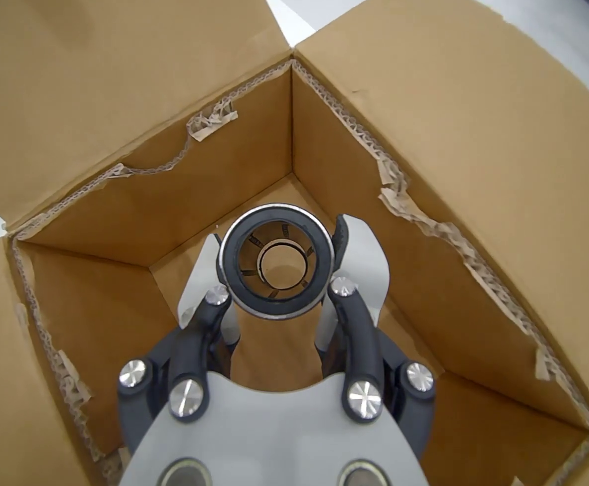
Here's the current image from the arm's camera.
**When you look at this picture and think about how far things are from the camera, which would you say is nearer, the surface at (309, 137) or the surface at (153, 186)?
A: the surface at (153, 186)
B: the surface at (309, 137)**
A

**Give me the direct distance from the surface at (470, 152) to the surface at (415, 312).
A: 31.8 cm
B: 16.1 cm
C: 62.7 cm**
B

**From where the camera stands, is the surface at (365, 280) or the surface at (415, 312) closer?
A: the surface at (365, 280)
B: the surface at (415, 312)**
A

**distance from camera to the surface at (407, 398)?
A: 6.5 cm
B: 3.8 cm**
A

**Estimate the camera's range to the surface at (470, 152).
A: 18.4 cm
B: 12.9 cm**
B

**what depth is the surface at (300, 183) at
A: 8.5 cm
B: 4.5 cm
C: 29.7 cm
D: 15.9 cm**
C

